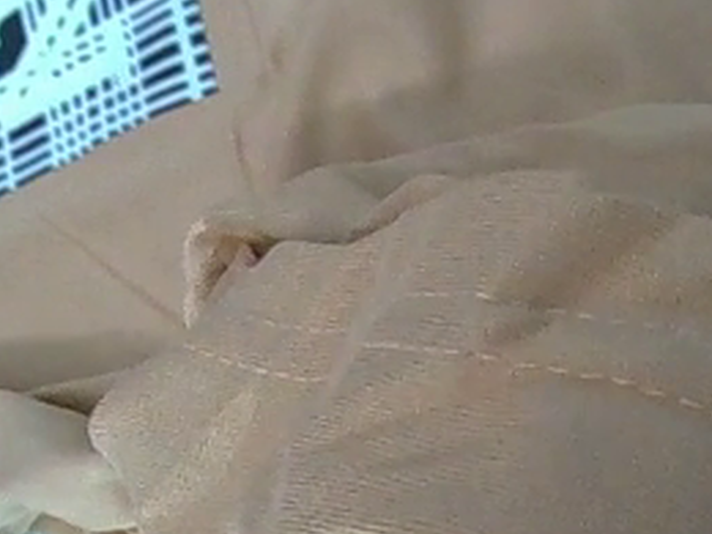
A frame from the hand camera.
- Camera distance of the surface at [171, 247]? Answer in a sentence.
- It's roughly 21.8 centimeters from the lens.
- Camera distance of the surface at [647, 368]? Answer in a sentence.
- It's roughly 9.6 centimeters from the lens.
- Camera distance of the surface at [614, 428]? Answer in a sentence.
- It's roughly 9.2 centimeters from the lens.
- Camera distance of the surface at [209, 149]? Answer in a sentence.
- It's roughly 21.5 centimeters from the lens.
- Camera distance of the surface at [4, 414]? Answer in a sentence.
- It's roughly 22.0 centimeters from the lens.
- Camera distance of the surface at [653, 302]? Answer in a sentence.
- It's roughly 10.5 centimeters from the lens.
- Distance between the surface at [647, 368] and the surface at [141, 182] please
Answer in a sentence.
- I get 14.7 centimeters.
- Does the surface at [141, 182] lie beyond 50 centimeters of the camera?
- no
